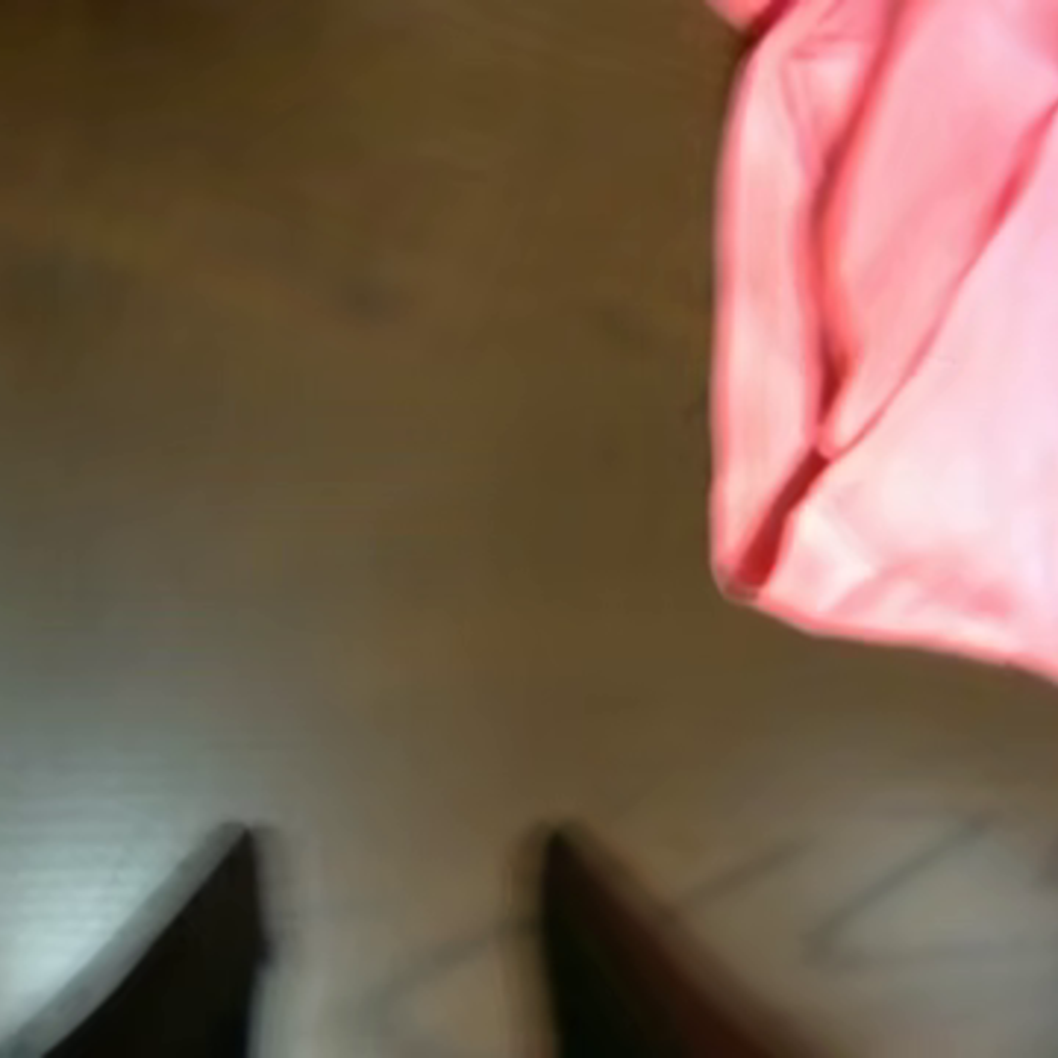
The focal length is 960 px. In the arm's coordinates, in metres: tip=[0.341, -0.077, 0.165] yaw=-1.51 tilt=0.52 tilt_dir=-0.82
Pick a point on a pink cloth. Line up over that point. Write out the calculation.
Pink cloth: pixel (1024, 365)
Where the gripper would land: (132, 571)
Offset right in the picture ≈ 0.340 m
Offset up in the picture ≈ 0.062 m
Picture right, in the arm's axes = (cos(yaw), sin(yaw)) = (cos(-1.51), sin(-1.51)) = (0.061, -0.998)
Picture up, in the arm's axes = (-sin(yaw), cos(yaw)) = (0.998, 0.061)
Move = offset right × picture right + offset up × picture up = 0.340 × (0.061, -0.998) + 0.062 × (0.998, 0.061) = (0.083, -0.336) m
New position = tip + move = (0.341, -0.077) + (0.083, -0.336) = (0.424, -0.413) m
Distance to move = √(0.083² + (-0.336)²) = 0.346 m
Lined up before the move (within 0.02 m)? 0.346 ≥ 0.02, so no
